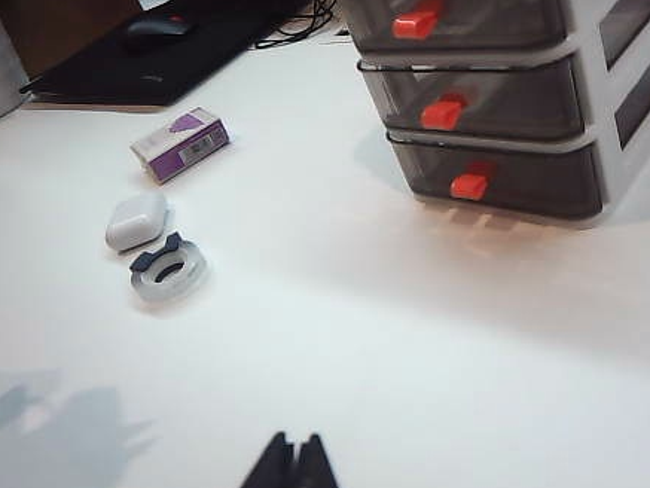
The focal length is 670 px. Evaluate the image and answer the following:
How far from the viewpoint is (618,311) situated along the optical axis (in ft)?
0.997

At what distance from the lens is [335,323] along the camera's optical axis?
37.3cm

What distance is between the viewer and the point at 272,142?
0.582 metres

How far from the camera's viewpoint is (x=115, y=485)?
34.6 cm

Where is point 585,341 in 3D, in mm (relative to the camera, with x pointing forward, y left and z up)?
(299, -116, -43)

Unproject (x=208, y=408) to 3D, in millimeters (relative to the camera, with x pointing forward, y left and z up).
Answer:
(361, 60, -85)

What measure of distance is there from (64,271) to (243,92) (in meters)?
0.268

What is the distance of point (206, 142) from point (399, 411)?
0.365 metres

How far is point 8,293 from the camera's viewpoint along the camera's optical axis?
0.550 metres

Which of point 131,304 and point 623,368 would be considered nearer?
point 623,368

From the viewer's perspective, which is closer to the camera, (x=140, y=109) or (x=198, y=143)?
(x=198, y=143)

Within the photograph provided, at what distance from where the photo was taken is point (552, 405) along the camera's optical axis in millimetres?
282

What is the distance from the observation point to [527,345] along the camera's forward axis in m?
0.310

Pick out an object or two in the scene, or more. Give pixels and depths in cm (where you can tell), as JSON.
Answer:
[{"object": "red-orange handle", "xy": [441, 112], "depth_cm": 34.2}, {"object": "transparent tape", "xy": [167, 271]}]

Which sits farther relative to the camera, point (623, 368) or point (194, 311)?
point (194, 311)

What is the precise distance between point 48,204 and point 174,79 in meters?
0.199

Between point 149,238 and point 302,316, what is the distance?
0.602 ft

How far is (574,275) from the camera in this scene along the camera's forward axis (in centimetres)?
33.0
